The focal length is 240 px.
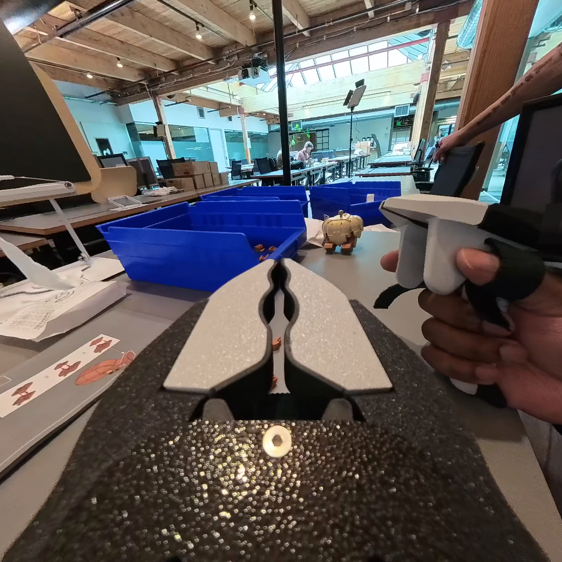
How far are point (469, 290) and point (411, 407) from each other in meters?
0.134

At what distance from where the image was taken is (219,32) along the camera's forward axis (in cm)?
495.7

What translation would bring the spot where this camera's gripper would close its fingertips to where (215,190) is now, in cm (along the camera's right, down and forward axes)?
(-67.2, -92.8, 229.3)

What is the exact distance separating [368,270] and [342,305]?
32.8 cm

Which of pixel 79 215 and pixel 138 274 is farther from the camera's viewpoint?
pixel 79 215

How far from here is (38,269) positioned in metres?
0.356

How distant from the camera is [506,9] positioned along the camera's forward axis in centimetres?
101.2

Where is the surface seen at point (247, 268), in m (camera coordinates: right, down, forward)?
(-0.044, -0.017, 0.309)

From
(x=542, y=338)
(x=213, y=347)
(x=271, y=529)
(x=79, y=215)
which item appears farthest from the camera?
(x=79, y=215)

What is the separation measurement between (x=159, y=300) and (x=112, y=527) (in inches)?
14.01

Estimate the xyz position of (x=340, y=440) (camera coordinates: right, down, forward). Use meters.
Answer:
(0.012, 0.033, 0.049)

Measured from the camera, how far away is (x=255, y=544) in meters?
0.037

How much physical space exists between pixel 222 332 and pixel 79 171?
598mm

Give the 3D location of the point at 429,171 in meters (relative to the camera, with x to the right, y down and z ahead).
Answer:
(2.138, -1.577, 3.400)

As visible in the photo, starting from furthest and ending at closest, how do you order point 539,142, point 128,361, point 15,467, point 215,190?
point 215,190 → point 539,142 → point 128,361 → point 15,467

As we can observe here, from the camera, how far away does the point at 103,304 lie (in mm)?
338

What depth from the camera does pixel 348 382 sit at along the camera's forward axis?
0.212ft

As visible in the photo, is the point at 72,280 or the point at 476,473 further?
the point at 72,280

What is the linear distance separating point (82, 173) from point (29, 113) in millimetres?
109

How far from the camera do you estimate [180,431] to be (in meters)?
0.050

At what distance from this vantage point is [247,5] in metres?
4.212

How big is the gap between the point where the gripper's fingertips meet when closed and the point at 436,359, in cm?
14.6

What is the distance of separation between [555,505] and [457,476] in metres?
0.163

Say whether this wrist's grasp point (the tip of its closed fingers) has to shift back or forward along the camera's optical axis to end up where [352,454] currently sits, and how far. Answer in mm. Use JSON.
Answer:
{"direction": "back", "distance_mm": 96}

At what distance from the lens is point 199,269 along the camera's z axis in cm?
34.5

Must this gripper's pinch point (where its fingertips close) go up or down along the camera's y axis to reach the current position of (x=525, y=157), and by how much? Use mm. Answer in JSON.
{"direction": "up", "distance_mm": 318}

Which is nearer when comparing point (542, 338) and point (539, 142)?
point (542, 338)
